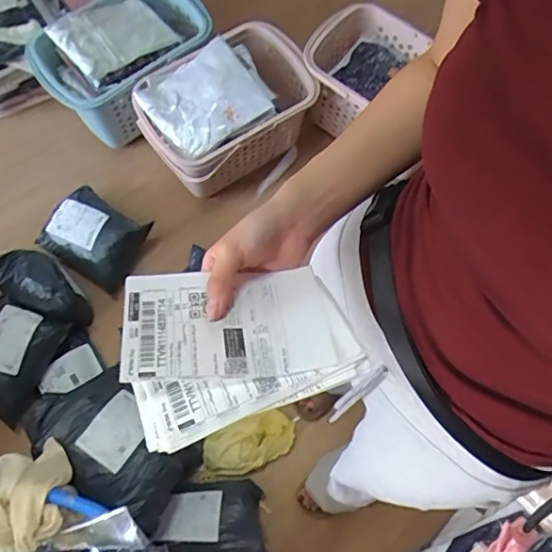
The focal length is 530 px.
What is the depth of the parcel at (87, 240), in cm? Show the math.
Opposite edges: (52, 210), (136, 261)
Physical size ≈ 24.8 cm
Size in the image = sqrt((136 - 52)^2 + (261 - 210)^2) = 98 px
Distance from the camera = focal length * physical size / size in the image = 530 * 24.8 / 98 = 134.1 cm
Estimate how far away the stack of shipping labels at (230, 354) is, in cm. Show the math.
Opposite edges: (121, 364), (367, 364)
Physical size ≈ 18.9 cm
Size in the image = 367 - 121 = 246 px
Distance from the camera = focal length * physical size / size in the image = 530 * 18.9 / 246 = 40.7 cm
